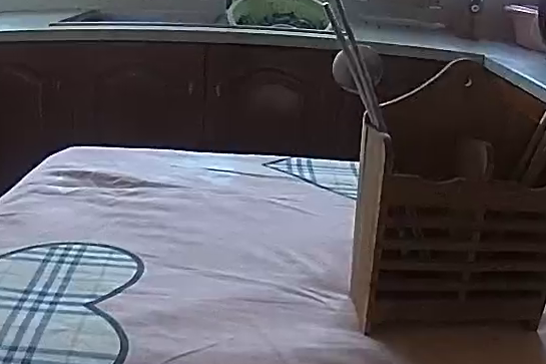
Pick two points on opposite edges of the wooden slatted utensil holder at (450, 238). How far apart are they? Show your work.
Physical span ≈ 20.6 cm
Edges: (457, 323), (476, 64)
Apparent span = sqrt((476 - 457)^2 + (323 - 64)^2) = 260 px
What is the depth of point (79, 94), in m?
1.657
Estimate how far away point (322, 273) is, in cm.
55.3
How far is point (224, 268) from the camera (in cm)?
55.1
